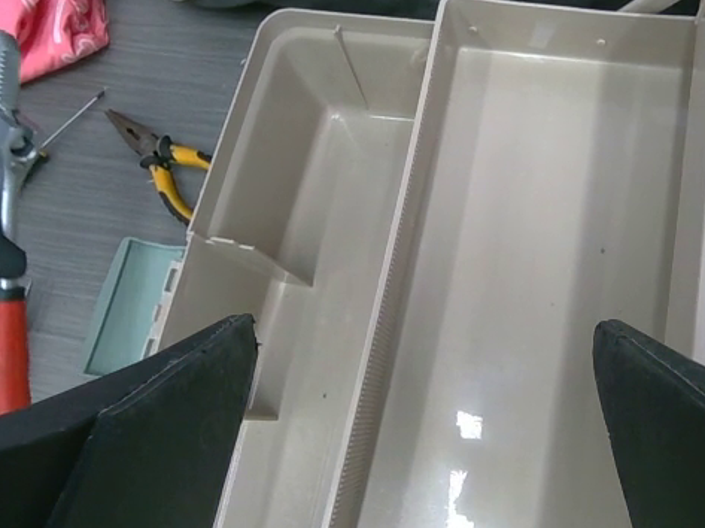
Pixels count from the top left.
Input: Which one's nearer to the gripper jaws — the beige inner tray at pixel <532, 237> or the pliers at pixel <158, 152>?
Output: beige inner tray
